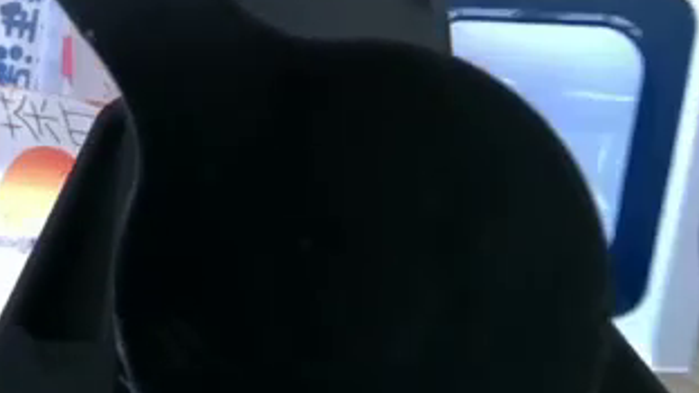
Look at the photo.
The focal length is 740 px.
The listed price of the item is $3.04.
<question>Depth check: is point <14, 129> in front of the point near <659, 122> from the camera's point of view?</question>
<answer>no</answer>
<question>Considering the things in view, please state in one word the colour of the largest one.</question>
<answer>Black</answer>
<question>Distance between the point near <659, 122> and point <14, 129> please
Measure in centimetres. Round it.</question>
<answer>about 24 cm</answer>
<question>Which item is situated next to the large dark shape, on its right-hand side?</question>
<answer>A blue-framed panel with a pale, glossy centre is next to the dark shape on the right.</answer>
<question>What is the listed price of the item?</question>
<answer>$3.04</answer>
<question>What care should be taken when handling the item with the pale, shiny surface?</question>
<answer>Avoid scratching the shiny surface.</answer>
